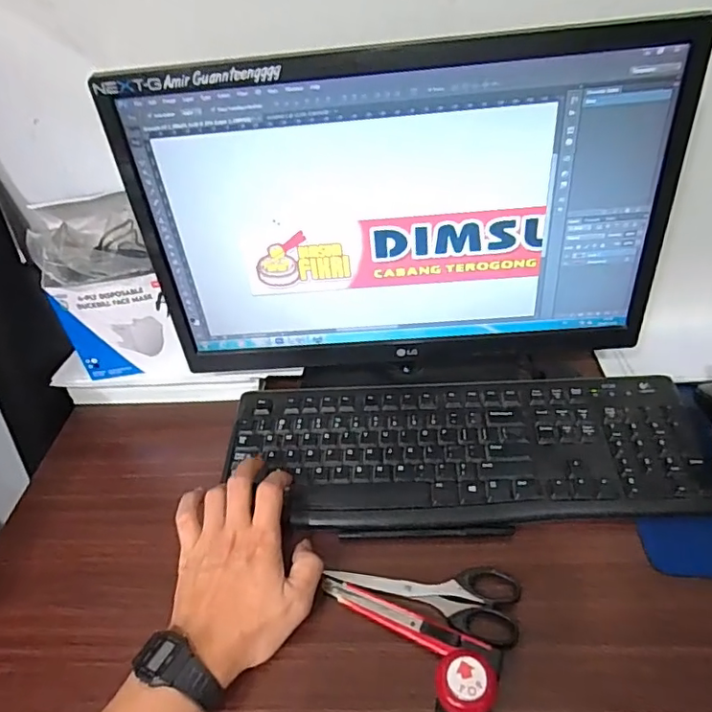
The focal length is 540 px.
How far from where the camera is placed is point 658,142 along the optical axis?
1.335 feet

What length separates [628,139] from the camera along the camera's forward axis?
407 millimetres

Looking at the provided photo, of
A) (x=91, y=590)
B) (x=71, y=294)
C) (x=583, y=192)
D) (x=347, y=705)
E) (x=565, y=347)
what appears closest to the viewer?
(x=347, y=705)

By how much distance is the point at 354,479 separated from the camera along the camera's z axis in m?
0.499

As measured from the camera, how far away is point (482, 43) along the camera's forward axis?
378 millimetres

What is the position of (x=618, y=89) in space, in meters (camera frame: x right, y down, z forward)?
(0.188, -0.190, 0.386)

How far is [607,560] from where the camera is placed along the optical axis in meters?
0.440

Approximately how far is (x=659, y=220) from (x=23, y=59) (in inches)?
22.28

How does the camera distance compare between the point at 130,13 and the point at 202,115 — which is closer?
the point at 202,115

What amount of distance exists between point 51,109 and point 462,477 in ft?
1.685

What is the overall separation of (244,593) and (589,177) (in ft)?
1.356

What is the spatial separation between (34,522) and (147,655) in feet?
0.755

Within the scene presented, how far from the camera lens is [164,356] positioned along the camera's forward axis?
59.9 cm

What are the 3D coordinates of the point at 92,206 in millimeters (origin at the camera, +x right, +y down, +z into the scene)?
(-271, -154, 563)

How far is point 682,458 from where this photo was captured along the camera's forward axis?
0.475 metres

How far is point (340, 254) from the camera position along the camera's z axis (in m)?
0.471

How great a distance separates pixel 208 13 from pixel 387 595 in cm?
53.3

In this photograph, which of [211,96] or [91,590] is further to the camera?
[91,590]

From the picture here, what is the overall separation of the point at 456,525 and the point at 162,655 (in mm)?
245

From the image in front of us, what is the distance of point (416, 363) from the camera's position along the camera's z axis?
0.617m

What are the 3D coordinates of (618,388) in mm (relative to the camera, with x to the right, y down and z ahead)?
(263, 33, 540)

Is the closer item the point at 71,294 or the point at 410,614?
the point at 410,614

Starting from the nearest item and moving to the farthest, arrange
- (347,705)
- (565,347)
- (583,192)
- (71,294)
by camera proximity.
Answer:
(347,705)
(583,192)
(71,294)
(565,347)
